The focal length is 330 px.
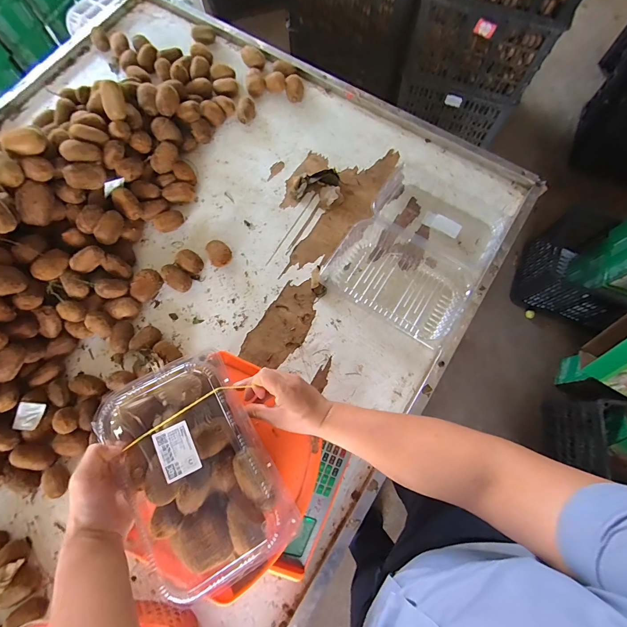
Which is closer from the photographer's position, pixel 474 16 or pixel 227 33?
pixel 227 33

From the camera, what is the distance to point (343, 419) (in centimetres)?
43.6

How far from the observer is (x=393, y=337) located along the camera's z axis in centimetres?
66.7

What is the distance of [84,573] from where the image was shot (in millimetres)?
318

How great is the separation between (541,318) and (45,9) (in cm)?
280.8

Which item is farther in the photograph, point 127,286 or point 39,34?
point 39,34

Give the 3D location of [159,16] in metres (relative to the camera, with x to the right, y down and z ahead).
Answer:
(-0.450, -0.866, 0.982)

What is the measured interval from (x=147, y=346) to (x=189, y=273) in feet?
0.548

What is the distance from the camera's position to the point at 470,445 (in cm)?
35.2

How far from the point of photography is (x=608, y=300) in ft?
4.957

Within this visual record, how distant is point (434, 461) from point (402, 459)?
0.123ft

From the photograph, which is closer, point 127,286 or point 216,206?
point 127,286

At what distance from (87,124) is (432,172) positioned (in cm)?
75.5

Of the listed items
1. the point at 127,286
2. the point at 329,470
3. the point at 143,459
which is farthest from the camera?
the point at 127,286

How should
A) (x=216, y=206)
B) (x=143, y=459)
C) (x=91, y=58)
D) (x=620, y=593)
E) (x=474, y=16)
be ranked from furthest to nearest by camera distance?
1. (x=474, y=16)
2. (x=91, y=58)
3. (x=216, y=206)
4. (x=143, y=459)
5. (x=620, y=593)

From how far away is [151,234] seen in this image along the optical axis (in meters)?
0.734

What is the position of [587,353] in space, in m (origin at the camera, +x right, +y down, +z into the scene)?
(1.094, 0.161, 1.324)

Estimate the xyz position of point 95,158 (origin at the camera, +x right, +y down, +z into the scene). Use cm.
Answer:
(-42.7, -30.3, 65.3)

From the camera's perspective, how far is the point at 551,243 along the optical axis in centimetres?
145.5

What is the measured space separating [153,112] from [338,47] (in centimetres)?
107.3

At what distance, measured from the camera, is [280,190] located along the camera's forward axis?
774 mm

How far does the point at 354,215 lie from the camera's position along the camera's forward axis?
75.6cm

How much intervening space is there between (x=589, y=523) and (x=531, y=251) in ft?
5.377
